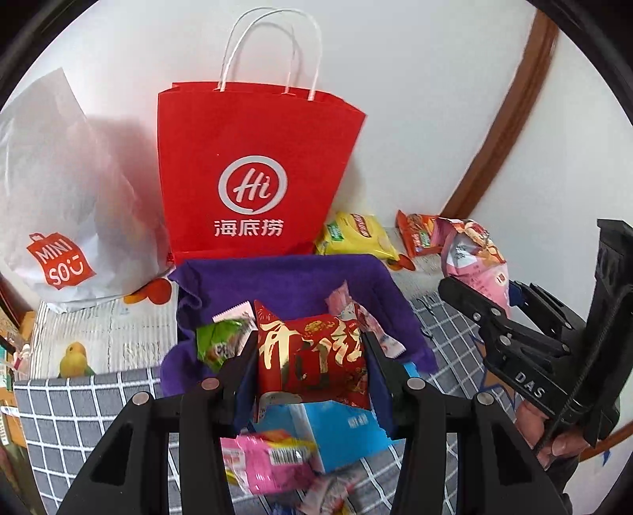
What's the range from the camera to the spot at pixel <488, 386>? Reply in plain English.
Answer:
The camera depth at the spot at pixel <488, 386> is 32.8 centimetres.
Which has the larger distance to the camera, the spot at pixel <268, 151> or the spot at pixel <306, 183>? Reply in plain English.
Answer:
Out of the spot at pixel <268, 151> and the spot at pixel <306, 183>, the one further from the camera is the spot at pixel <306, 183>.
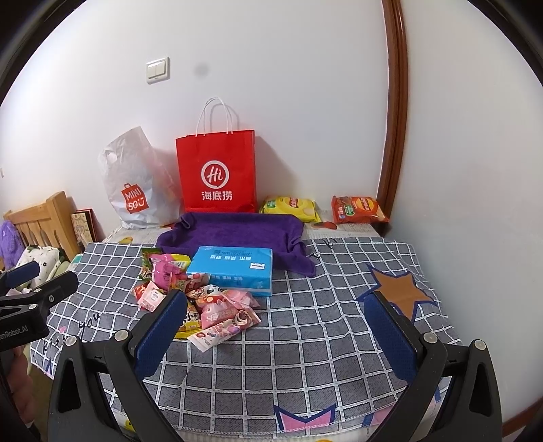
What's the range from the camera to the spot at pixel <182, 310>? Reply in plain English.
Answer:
The camera depth at the spot at pixel <182, 310> is 9.7 centimetres.
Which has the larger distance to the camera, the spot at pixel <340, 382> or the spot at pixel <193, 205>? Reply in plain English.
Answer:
Out of the spot at pixel <340, 382> and the spot at pixel <193, 205>, the one further from the camera is the spot at pixel <193, 205>.
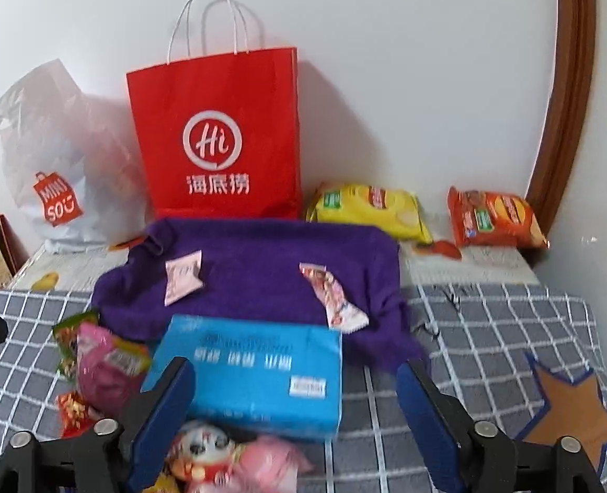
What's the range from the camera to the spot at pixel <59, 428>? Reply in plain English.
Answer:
The camera depth at the spot at pixel <59, 428> is 21.0 centimetres.
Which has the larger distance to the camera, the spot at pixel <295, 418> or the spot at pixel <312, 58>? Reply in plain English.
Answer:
Out of the spot at pixel <295, 418> and the spot at pixel <312, 58>, the one further from the camera is the spot at pixel <312, 58>.
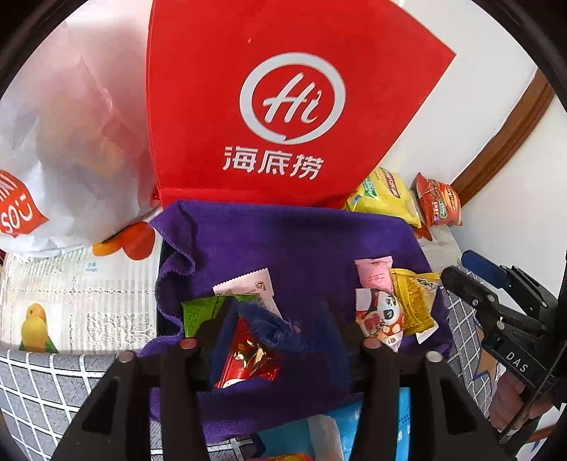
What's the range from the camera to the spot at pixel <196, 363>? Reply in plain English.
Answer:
The camera depth at the spot at pixel <196, 363> is 6.8 centimetres.
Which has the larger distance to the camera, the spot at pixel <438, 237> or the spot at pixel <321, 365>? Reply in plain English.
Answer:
Out of the spot at pixel <438, 237> and the spot at pixel <321, 365>, the one further from the camera is the spot at pixel <438, 237>.
